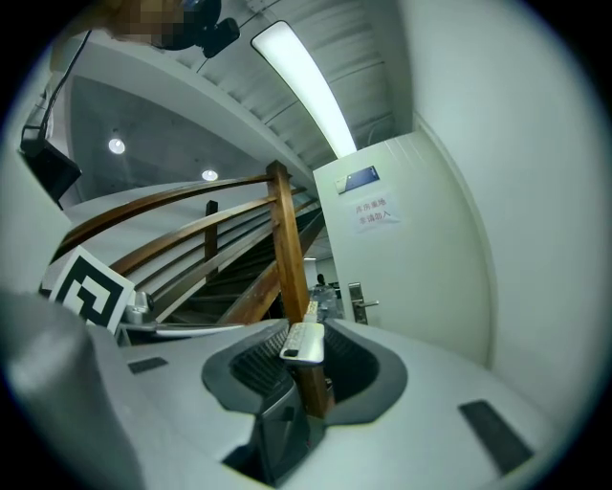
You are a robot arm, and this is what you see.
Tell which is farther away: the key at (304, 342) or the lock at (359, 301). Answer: The lock
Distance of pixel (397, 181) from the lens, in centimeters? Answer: 73.8 centimeters
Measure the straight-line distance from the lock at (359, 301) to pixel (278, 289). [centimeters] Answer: 56.2 centimeters
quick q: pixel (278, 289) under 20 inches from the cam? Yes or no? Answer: No
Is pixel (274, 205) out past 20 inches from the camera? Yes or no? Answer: Yes
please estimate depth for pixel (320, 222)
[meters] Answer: 2.126 meters
